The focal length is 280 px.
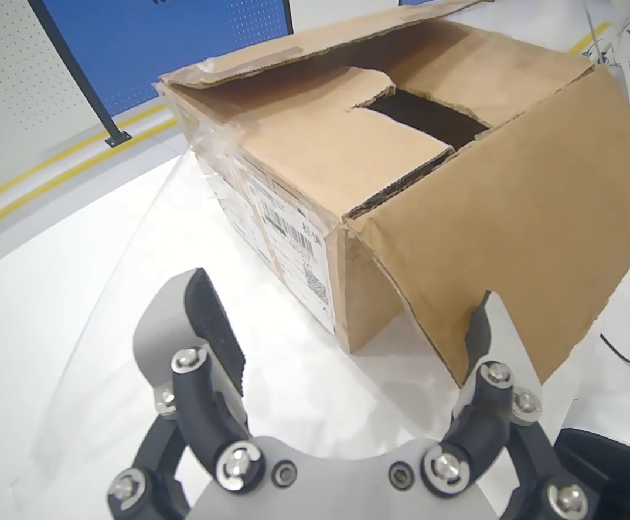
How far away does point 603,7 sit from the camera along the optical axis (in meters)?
2.995

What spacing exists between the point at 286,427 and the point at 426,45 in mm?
404

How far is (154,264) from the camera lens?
0.343m

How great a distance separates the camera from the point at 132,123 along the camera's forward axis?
6.362 feet

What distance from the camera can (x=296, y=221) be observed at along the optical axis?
0.163 meters

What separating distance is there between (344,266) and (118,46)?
2221 mm

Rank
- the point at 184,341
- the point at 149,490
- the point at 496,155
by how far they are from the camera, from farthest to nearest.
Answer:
the point at 496,155 → the point at 184,341 → the point at 149,490

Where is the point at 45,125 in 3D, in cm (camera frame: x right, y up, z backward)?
(-150.4, 74.7, -161.7)

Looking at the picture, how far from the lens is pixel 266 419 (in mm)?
226

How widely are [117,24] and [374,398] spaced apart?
2250 mm

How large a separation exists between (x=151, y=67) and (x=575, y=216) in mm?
2326

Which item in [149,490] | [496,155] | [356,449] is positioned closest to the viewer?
[149,490]

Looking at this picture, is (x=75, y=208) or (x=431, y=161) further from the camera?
(x=75, y=208)

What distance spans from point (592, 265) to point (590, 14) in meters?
5.074

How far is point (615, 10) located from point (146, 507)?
19.091ft

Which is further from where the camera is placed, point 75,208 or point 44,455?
point 75,208

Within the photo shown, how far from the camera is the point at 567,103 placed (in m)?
0.177

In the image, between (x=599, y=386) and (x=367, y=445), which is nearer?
(x=367, y=445)

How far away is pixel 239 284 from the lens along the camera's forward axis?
0.310 meters

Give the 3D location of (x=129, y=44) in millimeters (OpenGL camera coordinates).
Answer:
(-1063, 1231, -1665)

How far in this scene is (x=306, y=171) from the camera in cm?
14.7

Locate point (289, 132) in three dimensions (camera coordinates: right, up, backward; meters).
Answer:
(-0.015, 0.077, -0.174)

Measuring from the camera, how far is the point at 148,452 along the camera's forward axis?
74 mm
